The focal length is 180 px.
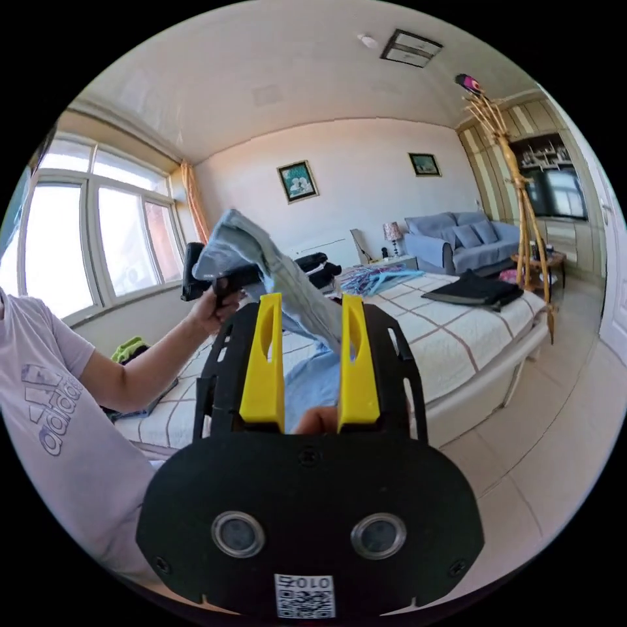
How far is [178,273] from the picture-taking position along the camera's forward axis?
218.0cm

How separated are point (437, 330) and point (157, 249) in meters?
2.99

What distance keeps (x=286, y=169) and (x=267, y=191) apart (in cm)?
45.9

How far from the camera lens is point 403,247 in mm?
2503

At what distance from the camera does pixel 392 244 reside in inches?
101.99

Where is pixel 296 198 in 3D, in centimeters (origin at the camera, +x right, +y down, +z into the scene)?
(-26.8, -182.2, 240.4)

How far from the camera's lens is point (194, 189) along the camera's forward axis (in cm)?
204.7

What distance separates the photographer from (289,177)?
2.29 meters

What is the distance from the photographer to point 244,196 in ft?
7.73

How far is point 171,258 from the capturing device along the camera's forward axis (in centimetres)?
206.8

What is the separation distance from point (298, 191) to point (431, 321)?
8.935ft

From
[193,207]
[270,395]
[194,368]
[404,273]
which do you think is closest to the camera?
[270,395]

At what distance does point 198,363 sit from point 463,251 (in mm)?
3059

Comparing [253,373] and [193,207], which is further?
[193,207]

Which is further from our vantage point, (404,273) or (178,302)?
(178,302)

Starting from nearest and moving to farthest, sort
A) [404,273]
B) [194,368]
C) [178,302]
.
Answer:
1. [194,368]
2. [404,273]
3. [178,302]

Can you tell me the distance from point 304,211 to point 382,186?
52.48 inches

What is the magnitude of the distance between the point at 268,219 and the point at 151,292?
1.92 meters

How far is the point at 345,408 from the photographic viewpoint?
0.06 meters

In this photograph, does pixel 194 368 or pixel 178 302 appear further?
pixel 178 302

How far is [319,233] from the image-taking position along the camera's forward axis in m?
2.58

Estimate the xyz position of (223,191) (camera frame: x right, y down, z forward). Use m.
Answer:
(-1.446, -2.062, 2.294)

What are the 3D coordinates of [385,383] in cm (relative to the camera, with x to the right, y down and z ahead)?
(2.9, 2.6, 6.9)
